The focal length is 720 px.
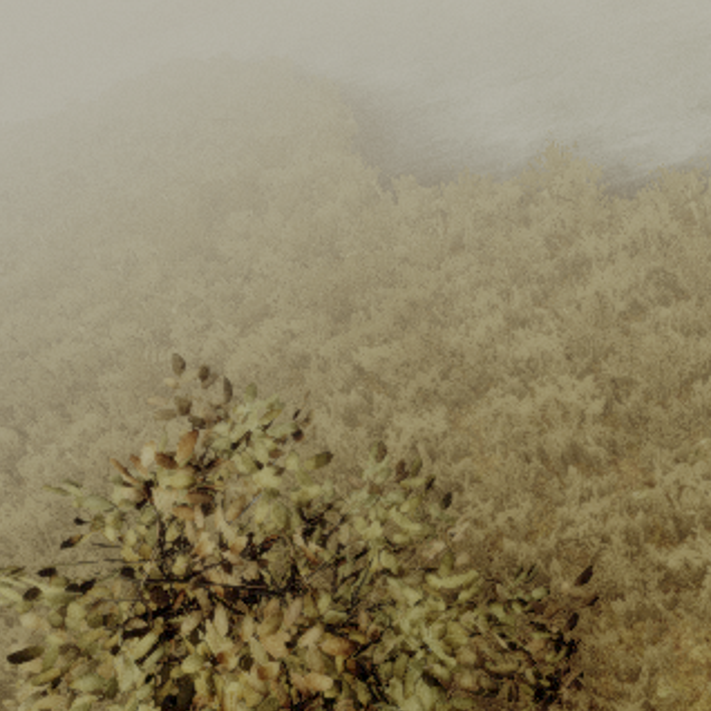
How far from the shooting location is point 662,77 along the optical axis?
39.2ft

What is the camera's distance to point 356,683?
268 centimetres

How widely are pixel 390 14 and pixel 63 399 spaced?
2038 cm

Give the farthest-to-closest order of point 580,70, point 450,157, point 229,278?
1. point 580,70
2. point 450,157
3. point 229,278

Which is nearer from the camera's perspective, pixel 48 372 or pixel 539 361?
pixel 539 361

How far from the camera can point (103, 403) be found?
32.4ft

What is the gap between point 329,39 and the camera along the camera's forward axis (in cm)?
2597

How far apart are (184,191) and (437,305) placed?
876cm

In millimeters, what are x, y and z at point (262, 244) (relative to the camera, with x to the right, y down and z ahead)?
(-1230, -1522, 10849)

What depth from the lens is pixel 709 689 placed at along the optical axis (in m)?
3.39

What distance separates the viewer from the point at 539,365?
6396mm

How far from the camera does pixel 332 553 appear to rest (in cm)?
367

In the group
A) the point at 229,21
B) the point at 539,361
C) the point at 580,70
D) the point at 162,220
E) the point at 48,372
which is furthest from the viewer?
the point at 229,21

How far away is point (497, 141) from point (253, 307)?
5.52 meters

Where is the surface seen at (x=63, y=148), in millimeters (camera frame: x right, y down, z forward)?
(-8383, -5954, 23793)

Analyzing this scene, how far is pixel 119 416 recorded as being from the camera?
8.88 m

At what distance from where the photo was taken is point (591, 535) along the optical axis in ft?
15.4

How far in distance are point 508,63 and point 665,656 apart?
569 inches

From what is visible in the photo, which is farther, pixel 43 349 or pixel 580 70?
pixel 580 70

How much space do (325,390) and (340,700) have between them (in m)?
4.58

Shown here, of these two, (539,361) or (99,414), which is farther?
(99,414)
